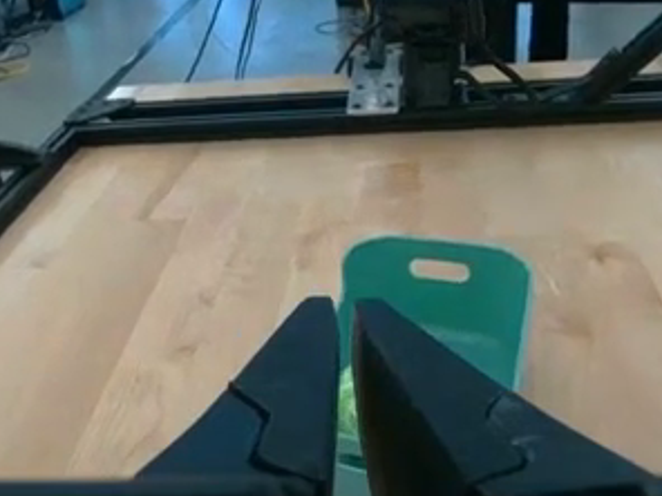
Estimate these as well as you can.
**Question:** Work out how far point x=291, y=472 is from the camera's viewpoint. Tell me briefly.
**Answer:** I'd estimate 0.060 m.

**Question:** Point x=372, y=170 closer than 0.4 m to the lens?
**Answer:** no

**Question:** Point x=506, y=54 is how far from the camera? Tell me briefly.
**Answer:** Roughly 1.064 m.

